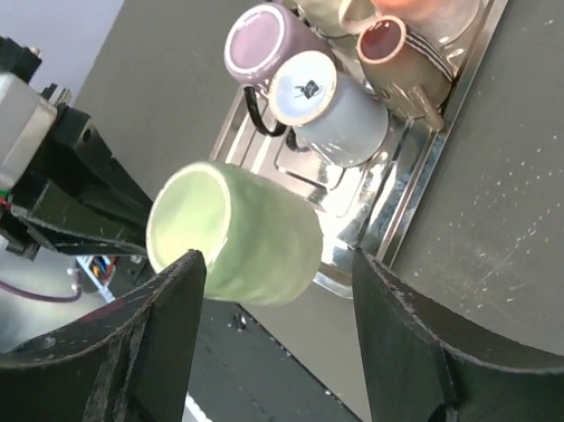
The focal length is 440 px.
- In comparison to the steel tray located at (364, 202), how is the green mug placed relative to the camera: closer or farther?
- Closer
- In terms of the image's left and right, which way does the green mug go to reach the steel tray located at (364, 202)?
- Right
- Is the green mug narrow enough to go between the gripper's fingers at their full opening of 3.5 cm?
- No
